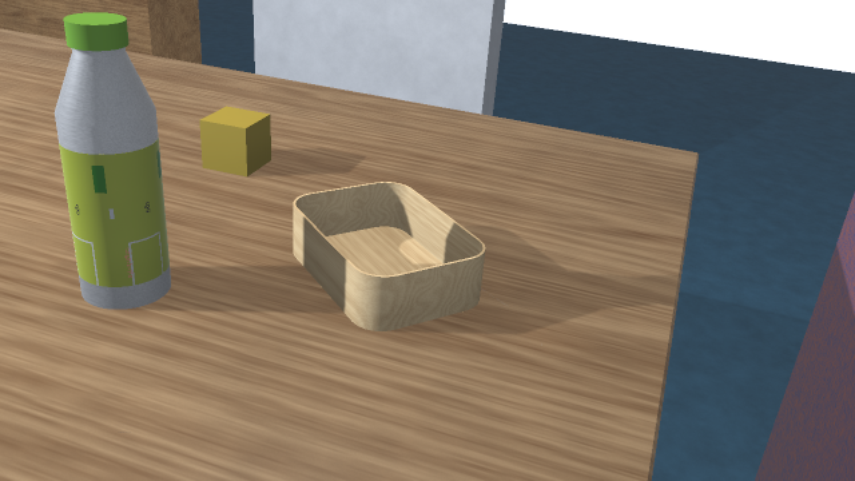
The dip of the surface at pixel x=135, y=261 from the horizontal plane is 90 deg.
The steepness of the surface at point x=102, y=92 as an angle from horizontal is 68 deg.
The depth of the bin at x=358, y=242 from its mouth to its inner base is 35 mm.
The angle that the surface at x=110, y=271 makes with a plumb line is 0 deg.
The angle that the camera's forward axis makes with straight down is 63 deg.
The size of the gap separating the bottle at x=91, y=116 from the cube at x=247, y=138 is 158 mm.
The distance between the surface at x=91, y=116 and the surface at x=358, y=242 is 200 mm.
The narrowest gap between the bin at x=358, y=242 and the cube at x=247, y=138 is 123 mm.
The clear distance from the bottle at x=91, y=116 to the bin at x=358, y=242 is 81 mm.
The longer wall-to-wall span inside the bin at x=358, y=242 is 119 mm.
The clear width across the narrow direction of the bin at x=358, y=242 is 84 mm.
